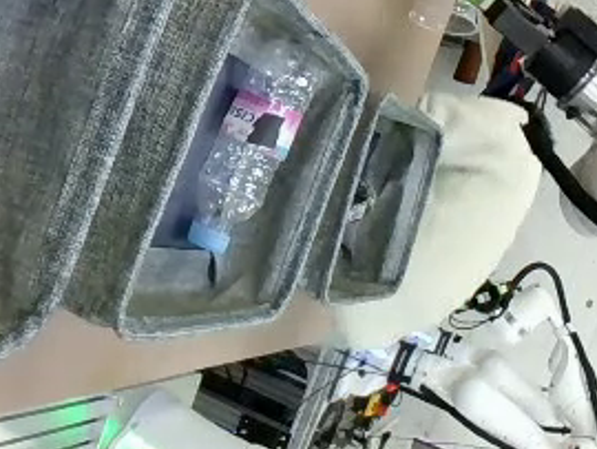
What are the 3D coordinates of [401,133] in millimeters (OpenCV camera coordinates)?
(129, -114, 998)

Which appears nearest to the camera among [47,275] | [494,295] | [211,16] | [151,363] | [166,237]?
[47,275]

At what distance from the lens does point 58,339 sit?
51.9 cm

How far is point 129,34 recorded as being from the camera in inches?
13.45

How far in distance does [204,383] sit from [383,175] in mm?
1571

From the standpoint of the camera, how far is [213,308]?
60.8cm

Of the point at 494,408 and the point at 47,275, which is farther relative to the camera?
the point at 494,408

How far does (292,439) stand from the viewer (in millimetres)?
2043

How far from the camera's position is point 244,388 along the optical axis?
8.020 ft

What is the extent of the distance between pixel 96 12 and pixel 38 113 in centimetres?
5.5

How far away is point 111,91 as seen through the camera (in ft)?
1.128

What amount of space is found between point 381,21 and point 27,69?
0.583 metres

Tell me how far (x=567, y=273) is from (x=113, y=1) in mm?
3489

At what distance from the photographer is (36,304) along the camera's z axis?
1.137ft

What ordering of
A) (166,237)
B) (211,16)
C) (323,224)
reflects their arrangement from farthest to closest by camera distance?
(323,224)
(166,237)
(211,16)

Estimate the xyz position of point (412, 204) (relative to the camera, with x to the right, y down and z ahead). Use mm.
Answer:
(143, -26, 999)

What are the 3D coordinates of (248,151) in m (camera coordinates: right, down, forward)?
(-0.037, -0.054, 0.591)

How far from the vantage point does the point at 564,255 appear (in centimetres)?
356.7

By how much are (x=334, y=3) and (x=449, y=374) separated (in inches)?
61.50

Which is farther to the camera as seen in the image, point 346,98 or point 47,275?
point 346,98

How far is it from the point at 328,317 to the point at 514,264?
2692mm

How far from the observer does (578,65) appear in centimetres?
78.6

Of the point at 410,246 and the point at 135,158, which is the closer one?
the point at 135,158
